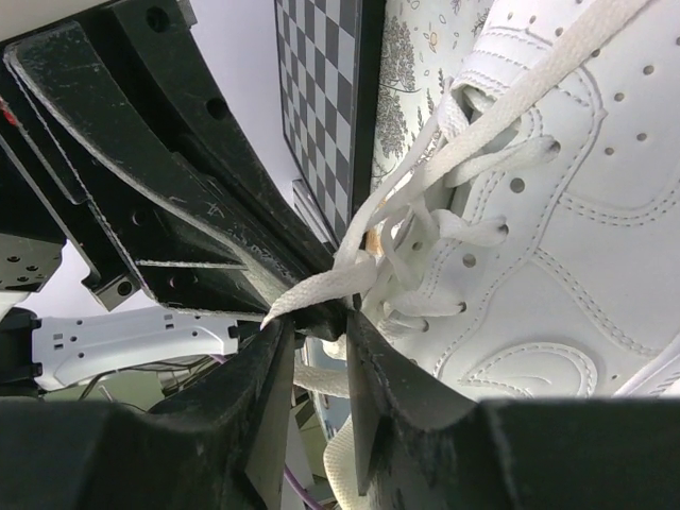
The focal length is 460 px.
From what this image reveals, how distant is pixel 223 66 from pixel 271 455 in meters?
0.678

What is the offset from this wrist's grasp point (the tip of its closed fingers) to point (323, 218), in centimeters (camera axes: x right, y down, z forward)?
(-1.4, -6.4, 40.7)

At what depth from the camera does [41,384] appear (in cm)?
42.5

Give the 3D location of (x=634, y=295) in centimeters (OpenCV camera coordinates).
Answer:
(7.8, 1.1, 12.4)

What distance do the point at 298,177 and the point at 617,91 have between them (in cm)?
71.9

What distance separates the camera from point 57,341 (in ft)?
1.413

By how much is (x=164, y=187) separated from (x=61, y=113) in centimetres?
3.4

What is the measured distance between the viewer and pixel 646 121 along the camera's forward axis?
0.104m

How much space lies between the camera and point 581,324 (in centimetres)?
13.2

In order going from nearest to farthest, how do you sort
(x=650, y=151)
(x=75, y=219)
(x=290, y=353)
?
(x=650, y=151) < (x=290, y=353) < (x=75, y=219)

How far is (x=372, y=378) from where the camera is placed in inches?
3.49

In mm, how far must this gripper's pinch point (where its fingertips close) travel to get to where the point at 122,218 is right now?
76

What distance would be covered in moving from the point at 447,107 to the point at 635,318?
0.259 ft

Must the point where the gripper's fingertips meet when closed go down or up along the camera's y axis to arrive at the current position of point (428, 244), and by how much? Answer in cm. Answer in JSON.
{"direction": "up", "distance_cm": 2.3}

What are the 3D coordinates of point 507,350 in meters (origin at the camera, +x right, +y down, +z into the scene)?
(0.051, 0.029, 0.141)

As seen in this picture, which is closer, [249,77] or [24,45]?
[24,45]

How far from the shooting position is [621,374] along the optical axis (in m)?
0.140

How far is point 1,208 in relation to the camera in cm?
22.6

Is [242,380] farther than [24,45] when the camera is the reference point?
No

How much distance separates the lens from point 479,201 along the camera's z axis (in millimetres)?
131

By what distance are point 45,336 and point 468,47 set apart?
0.441 metres

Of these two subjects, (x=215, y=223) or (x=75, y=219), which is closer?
(x=215, y=223)

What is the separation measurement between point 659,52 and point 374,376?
0.294 ft

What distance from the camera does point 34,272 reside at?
0.865 ft

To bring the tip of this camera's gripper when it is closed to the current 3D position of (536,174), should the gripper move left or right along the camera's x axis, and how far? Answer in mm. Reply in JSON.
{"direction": "right", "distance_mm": 57}

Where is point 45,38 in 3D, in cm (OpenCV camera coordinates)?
(-8.2, -6.0, 12.4)

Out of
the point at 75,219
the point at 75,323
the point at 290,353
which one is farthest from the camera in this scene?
the point at 75,323
